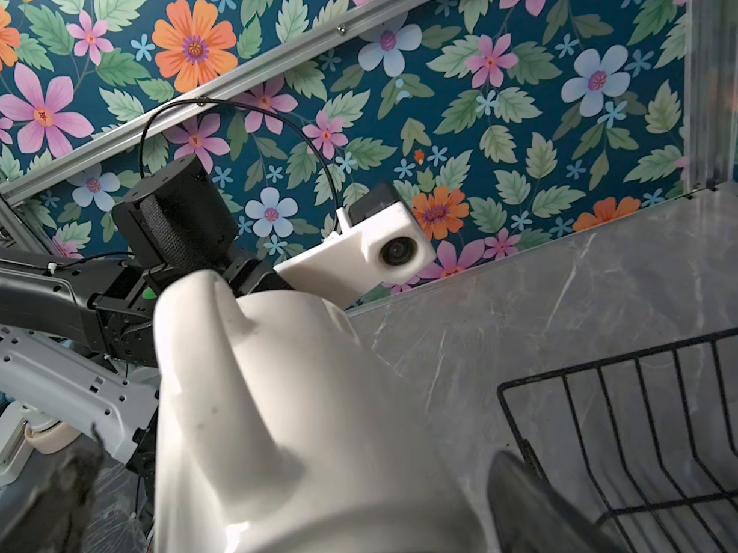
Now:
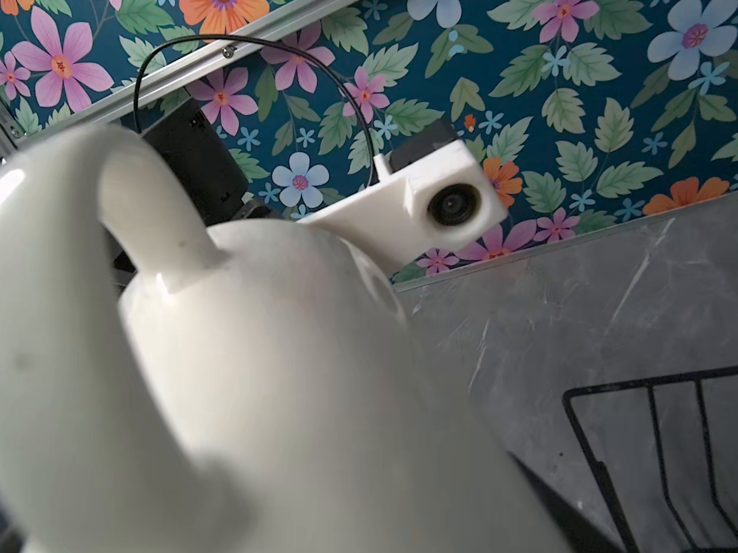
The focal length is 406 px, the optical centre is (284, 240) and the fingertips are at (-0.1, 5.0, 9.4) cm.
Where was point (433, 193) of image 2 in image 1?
[382, 244]
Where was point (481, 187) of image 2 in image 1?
[416, 238]
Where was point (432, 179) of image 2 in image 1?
[381, 235]
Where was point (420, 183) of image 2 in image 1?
[372, 237]
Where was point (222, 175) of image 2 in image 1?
[218, 223]
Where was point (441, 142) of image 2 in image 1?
[386, 202]
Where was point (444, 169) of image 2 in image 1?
[389, 227]
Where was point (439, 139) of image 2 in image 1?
[385, 200]
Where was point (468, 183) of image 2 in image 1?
[407, 236]
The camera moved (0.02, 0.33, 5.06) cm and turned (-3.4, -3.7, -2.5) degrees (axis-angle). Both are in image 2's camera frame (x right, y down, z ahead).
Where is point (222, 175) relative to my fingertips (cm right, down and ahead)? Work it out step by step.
Match in image 1: (218, 223)
Lens distortion: small, but non-square pixels can throw off triangulation
Estimated depth ~ 23.3 cm
Right of the camera ~ -3.6 cm
Down from the camera ~ -3.5 cm
From the fingertips = (right, down, depth) - fingertips = (-3.6, -3.5, 23.3) - (-0.1, 5.0, 9.4) = (-3.5, -8.5, 13.9) cm
Would the fingertips close on that exact spot? no
